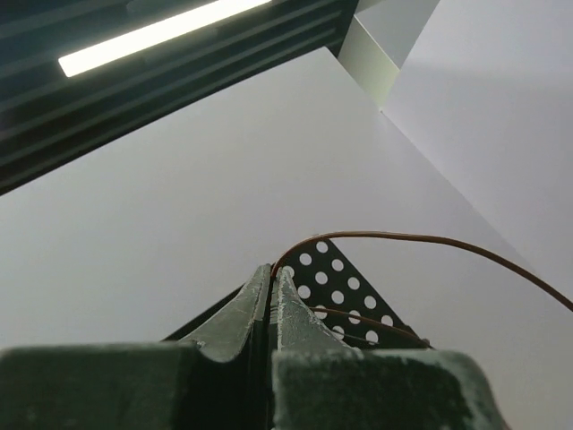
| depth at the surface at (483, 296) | 89.5cm |
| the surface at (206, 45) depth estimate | 197.7cm |
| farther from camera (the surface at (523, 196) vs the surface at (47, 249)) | the surface at (523, 196) |
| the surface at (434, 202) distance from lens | 95.1cm |
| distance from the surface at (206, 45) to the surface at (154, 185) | 148.8cm |
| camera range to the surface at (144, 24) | 162.7cm |
